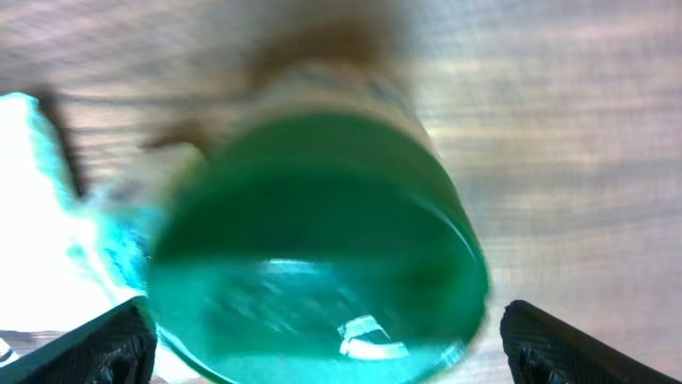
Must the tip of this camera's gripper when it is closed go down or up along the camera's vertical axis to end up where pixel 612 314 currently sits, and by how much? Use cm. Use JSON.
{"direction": "down", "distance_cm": 3.1}

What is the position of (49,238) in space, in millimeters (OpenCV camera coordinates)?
(-113, 19, 134)

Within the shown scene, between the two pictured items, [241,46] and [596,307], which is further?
[596,307]

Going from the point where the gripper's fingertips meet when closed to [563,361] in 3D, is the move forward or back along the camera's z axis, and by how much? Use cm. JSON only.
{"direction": "back", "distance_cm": 2.3}

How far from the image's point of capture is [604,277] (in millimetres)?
171

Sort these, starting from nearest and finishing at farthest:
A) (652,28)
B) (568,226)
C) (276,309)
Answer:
1. (276,309)
2. (652,28)
3. (568,226)

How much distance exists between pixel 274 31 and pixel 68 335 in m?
0.102

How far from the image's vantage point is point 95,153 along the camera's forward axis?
142 mm

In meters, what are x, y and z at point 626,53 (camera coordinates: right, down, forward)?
(0.100, -0.048, 0.119)

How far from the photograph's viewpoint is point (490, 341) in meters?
0.197

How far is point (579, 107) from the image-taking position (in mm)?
129

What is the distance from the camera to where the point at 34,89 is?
0.129 m

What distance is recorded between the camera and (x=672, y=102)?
127 mm

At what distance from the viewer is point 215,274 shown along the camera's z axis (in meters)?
0.071

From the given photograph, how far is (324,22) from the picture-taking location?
0.116 m

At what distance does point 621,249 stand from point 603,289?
0.027 meters

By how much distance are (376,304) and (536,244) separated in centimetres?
12.3

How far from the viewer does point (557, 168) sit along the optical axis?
14.1 cm

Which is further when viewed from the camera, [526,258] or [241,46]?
[526,258]

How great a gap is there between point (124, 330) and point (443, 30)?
0.415ft

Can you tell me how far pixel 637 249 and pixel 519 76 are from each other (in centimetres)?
11.0

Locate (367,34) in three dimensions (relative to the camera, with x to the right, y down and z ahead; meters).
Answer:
(0.010, -0.053, 0.118)

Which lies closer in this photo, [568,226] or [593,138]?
[593,138]

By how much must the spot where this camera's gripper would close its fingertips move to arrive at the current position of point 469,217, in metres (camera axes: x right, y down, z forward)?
(0.059, -0.023, 0.059)

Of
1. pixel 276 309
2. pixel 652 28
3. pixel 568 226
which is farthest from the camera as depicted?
pixel 568 226

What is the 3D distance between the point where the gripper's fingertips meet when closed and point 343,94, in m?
0.078

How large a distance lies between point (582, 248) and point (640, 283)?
4.3cm
